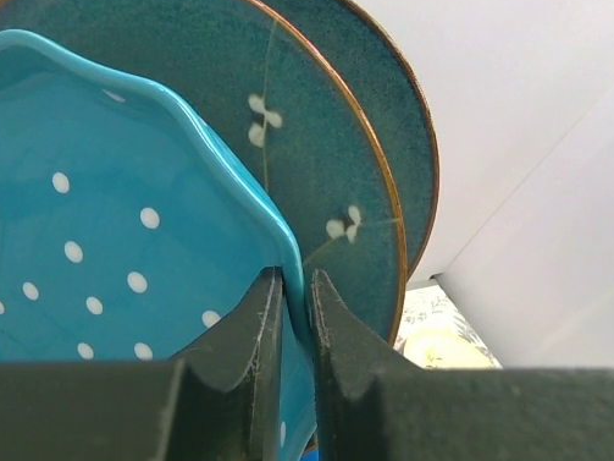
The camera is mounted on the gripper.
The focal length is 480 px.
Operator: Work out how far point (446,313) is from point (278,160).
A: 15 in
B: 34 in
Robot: B
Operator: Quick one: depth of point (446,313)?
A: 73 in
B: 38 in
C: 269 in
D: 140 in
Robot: B
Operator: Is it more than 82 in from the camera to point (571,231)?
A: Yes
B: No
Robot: B
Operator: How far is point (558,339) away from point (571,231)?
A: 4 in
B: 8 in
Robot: B
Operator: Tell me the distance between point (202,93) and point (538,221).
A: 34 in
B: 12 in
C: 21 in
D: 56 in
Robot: A
